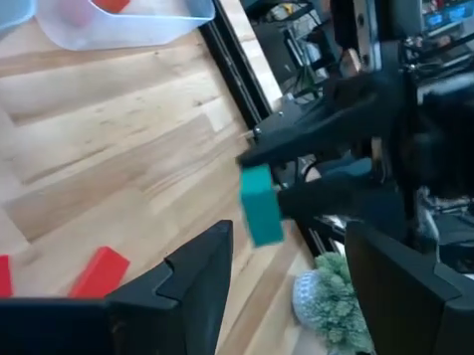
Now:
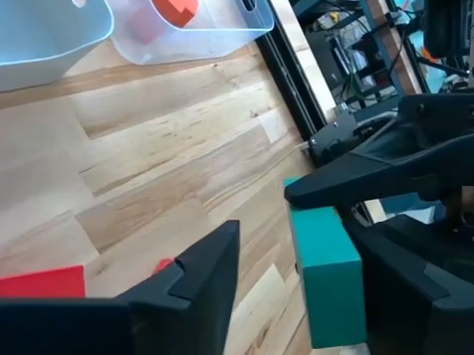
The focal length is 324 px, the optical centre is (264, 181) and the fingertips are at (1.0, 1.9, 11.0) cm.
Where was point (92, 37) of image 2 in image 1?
[11, 19]
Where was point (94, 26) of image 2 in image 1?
[11, 7]
